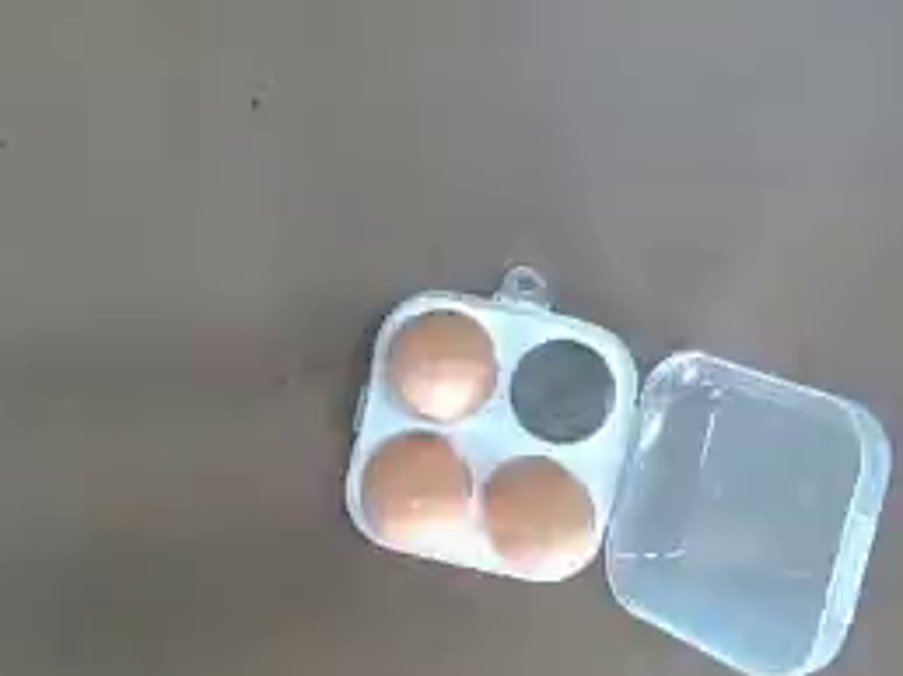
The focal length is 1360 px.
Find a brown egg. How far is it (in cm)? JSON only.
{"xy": [442, 366], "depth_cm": 50.8}
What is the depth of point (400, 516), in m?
0.495
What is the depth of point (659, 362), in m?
0.547
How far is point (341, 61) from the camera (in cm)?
53.5
